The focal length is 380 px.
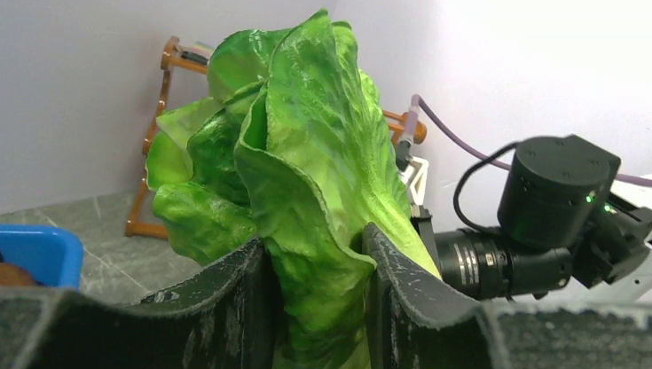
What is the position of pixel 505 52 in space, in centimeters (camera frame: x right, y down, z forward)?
(36.1, -26.5, 75.2)

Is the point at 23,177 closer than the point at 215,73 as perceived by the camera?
No

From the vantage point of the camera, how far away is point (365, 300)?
0.388 feet

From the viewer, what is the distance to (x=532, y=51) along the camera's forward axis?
72.4cm

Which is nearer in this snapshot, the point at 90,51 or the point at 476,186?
the point at 90,51

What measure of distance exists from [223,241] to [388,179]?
0.069 metres

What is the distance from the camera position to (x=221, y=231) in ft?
0.468

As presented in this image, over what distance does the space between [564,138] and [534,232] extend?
69 millimetres

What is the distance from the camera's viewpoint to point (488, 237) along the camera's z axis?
0.285 metres

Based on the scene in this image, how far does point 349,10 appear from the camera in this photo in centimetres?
92.8

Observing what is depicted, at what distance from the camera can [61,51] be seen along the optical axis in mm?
555

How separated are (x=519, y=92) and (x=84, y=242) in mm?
826

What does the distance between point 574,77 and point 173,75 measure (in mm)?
744

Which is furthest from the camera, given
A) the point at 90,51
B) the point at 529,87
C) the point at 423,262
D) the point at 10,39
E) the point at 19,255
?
the point at 529,87

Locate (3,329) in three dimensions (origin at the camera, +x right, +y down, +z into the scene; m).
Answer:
(-0.028, 0.012, 0.034)

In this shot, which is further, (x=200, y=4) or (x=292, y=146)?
(x=200, y=4)

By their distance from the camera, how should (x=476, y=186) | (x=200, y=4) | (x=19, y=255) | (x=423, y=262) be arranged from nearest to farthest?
(x=423, y=262) < (x=19, y=255) < (x=200, y=4) < (x=476, y=186)

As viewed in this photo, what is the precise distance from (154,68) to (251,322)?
0.690 m

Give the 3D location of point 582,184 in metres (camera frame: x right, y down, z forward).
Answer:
(0.155, 0.000, 0.223)

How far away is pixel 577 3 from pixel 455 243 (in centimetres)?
65.2

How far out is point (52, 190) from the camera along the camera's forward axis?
64.6 centimetres

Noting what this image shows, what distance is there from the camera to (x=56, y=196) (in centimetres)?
65.6

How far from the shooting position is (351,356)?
12.5cm
